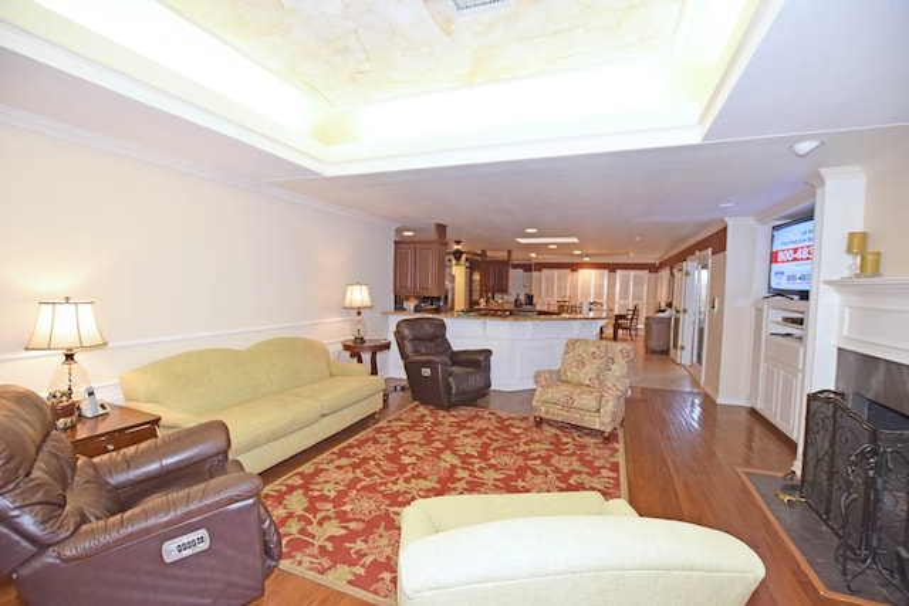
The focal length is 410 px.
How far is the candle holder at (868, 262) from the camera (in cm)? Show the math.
Edge pixels: (868, 250), (868, 277)
Actual size ≈ 17.9 cm
Size in the image = 277 - 250 = 27 px
Distance = focal length · actual size / size in the image = 410 · 17.9 / 27 = 271.8 cm
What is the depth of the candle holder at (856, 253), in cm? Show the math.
Edge pixels: (858, 230), (852, 276)
Actual size ≈ 32.8 cm
Size in the image = √((858 - 852)² + (276 - 230)²) = 46 px
Distance = focal length · actual size / size in the image = 410 · 32.8 / 46 = 292.3 cm
